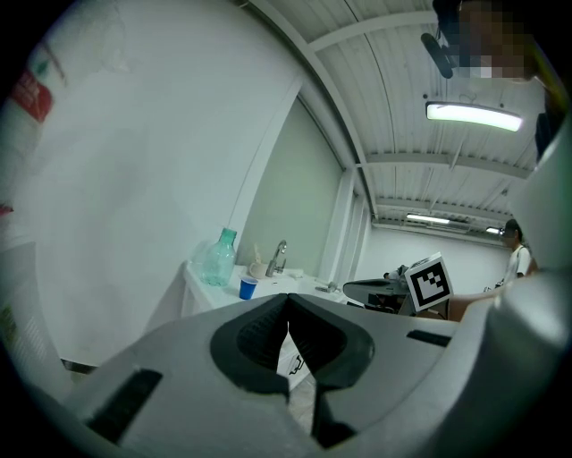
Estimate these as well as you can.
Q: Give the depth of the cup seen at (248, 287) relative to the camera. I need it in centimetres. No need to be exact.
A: 46 cm
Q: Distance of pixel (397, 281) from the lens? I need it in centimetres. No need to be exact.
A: 19 cm
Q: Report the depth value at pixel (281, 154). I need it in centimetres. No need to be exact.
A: 107 cm
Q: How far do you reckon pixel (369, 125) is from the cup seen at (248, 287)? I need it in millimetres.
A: 2492 mm
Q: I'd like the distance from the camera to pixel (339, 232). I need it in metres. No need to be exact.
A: 2.03 m
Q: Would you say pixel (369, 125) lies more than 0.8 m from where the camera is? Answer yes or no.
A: yes
